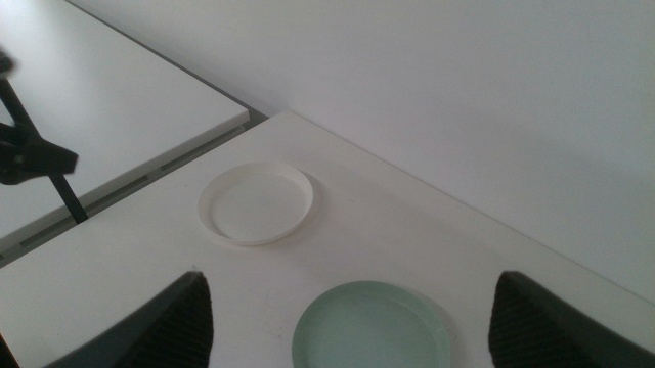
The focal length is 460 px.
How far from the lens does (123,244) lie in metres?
0.688

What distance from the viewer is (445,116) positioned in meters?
0.671

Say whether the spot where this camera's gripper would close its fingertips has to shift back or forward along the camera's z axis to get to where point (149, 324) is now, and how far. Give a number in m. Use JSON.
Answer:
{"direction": "back", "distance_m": 0.030}

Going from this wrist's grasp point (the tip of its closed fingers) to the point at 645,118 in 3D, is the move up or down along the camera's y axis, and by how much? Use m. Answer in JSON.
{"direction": "up", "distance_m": 0.103}

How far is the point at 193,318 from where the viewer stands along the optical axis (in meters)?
0.104

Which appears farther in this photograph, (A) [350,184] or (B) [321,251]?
(A) [350,184]

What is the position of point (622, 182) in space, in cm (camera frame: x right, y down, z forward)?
(35.0, -0.4, 53.7)

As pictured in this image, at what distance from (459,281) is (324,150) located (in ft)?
1.123

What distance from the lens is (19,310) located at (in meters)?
0.609

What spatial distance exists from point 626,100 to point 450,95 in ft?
0.702

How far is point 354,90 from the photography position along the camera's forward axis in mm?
780

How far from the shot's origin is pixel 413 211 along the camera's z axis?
72.4cm

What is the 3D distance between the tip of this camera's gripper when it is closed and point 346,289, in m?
0.502

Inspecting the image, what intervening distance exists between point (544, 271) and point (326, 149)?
406 millimetres

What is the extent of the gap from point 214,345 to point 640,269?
1.757ft

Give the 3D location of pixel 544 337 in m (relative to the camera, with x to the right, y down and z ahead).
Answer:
(0.045, 0.030, 0.093)

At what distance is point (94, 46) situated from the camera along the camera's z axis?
1189 millimetres

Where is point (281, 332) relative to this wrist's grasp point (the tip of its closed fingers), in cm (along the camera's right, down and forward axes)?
(-5.5, 15.0, 45.5)

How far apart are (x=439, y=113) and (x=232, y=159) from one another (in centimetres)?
37.0

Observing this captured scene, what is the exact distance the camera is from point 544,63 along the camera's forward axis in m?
0.530

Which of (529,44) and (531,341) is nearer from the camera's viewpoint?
(531,341)

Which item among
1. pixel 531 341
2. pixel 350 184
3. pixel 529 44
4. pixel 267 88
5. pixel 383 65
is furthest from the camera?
pixel 267 88

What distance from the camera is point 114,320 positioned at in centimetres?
59.4

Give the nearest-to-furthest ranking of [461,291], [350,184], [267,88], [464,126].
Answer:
[461,291], [464,126], [350,184], [267,88]

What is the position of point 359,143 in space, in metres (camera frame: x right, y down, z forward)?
(0.072, -0.078, 0.845)

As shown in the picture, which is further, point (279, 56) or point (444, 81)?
point (279, 56)

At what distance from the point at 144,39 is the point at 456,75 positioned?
0.958m
